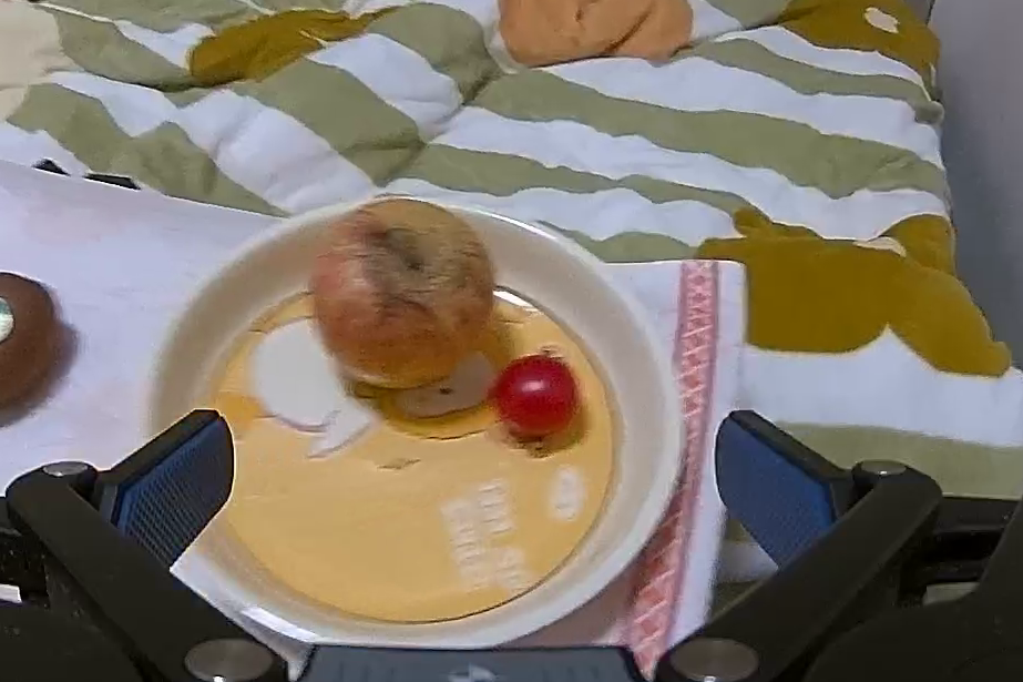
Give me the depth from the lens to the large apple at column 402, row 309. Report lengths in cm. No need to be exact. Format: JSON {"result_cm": 28}
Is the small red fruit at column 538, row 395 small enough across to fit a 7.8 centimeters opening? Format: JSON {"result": true}
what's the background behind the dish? A quilted fabric with green and white stripes and mustard-coloured shapes.
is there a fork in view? no, no fork visible
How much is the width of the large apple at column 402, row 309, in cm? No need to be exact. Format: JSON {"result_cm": 7}
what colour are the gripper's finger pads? dark blue
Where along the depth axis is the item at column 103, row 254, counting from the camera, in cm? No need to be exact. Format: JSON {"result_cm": 38}
